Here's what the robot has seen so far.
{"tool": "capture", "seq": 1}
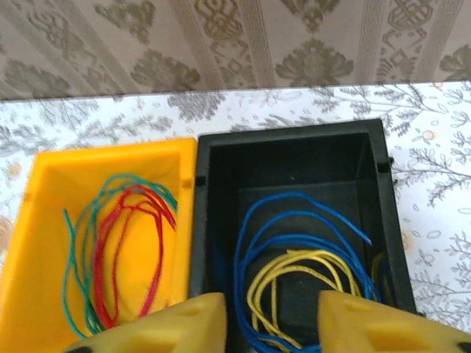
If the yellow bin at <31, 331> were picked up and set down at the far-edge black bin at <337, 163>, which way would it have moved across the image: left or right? right
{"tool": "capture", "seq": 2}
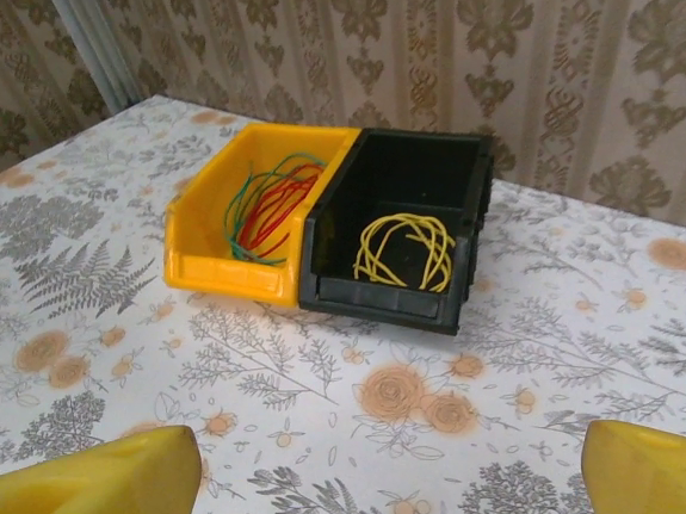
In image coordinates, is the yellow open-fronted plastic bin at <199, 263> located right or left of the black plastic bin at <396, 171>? left
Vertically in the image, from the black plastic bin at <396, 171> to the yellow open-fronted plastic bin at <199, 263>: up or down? down
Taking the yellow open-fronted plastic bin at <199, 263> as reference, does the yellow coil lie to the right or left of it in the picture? right
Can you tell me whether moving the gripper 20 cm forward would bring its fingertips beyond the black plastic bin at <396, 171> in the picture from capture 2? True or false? false
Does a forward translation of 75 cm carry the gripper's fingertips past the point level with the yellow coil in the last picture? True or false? true
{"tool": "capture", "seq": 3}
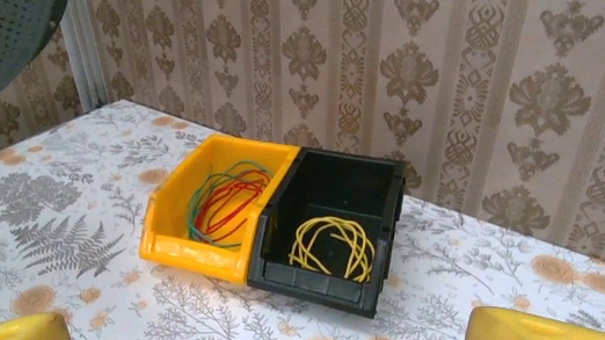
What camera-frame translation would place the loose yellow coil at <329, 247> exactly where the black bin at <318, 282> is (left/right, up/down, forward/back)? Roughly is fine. left 2 cm, down 1 cm, back 9 cm
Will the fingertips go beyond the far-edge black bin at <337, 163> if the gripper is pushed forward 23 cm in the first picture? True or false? true
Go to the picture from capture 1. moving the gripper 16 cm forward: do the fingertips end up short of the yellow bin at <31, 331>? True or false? false
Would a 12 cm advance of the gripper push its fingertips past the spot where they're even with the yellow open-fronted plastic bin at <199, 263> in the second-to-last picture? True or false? false
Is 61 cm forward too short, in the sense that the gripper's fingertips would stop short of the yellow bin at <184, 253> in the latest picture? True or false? false
